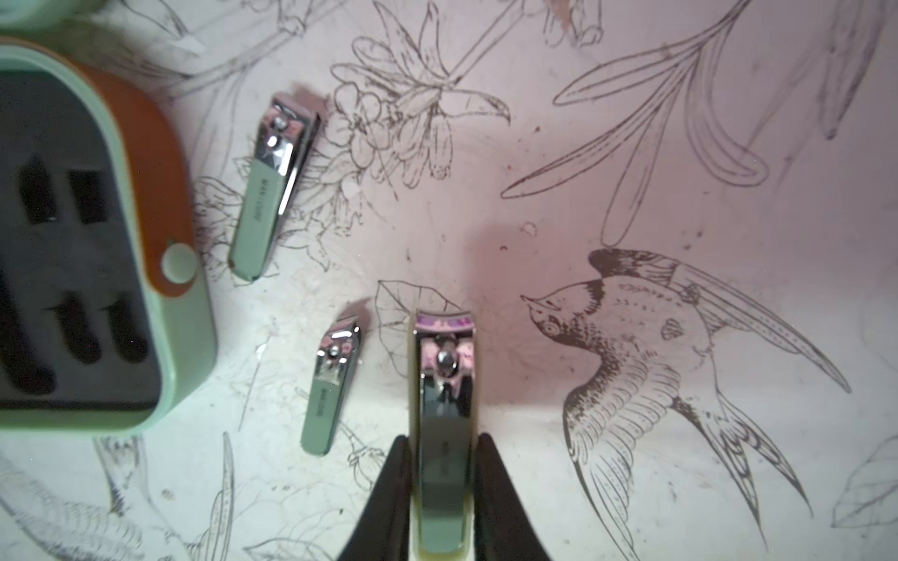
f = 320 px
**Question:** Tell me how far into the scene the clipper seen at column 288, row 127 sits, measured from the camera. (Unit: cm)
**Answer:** roughly 8.8 cm

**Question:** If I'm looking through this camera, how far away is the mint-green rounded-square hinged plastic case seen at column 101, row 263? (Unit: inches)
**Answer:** roughly 4.0 in

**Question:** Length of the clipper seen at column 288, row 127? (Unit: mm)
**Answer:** roughly 57 mm

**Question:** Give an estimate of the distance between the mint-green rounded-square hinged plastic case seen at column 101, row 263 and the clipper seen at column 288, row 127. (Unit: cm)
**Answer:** roughly 7.6 cm

